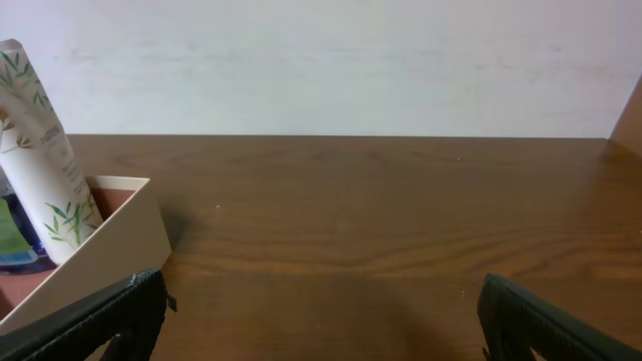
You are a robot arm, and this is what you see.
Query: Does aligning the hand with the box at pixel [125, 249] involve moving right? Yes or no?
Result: No
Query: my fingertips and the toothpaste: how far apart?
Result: About 27.0 cm
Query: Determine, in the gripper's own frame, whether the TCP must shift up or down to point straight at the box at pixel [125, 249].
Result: Down
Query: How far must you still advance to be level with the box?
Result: About 14.9 cm
